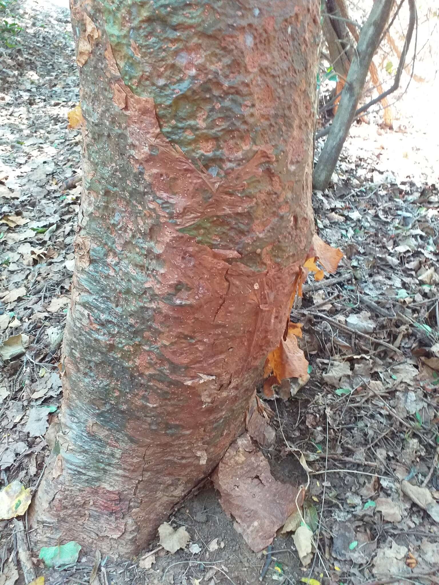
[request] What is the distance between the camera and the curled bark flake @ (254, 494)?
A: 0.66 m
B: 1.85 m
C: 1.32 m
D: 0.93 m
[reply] A
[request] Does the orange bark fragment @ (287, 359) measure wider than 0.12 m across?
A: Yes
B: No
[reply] B
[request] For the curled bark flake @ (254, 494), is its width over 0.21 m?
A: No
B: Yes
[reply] A
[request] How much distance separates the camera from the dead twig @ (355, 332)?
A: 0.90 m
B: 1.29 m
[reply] A
